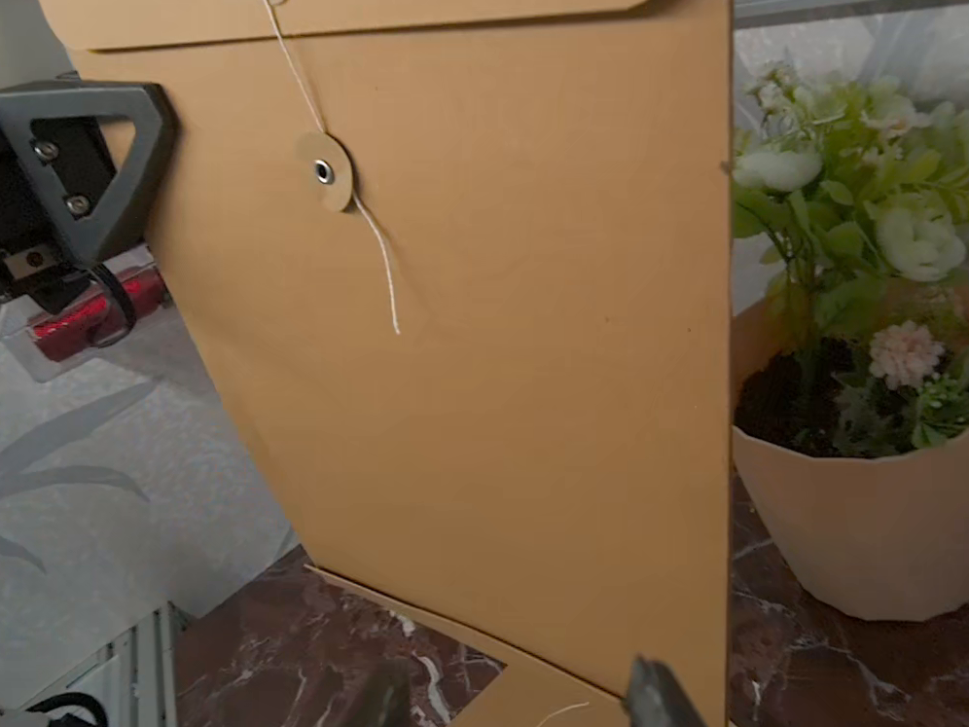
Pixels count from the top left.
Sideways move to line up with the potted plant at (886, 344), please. right by 24.3 cm
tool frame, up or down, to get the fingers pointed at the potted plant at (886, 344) down
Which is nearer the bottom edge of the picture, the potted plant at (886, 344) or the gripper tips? the gripper tips
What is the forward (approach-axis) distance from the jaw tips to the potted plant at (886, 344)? about 31.7 cm
